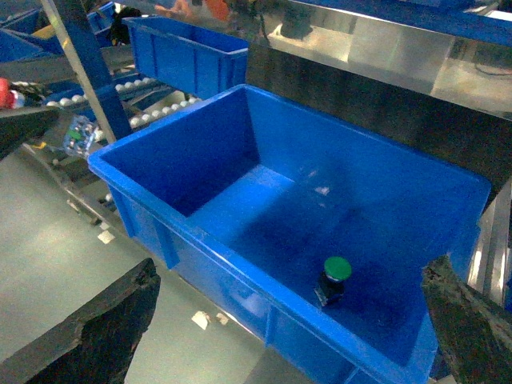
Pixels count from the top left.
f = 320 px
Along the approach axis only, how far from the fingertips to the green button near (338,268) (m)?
0.257 m ahead.
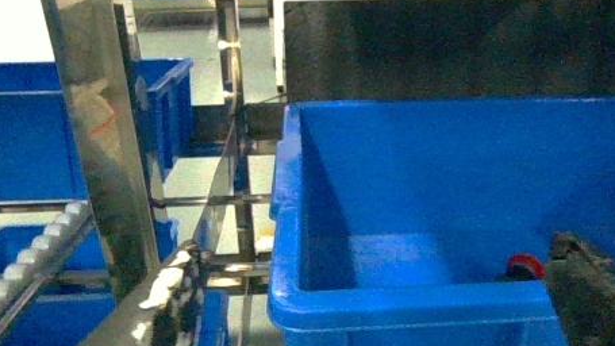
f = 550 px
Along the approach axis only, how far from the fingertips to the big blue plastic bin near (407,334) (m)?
0.118 m ahead.
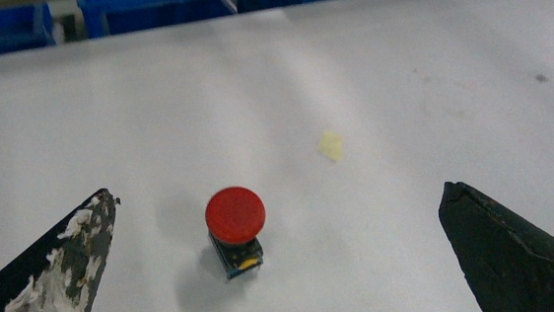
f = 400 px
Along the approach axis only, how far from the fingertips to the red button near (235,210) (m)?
0.108 m ahead.
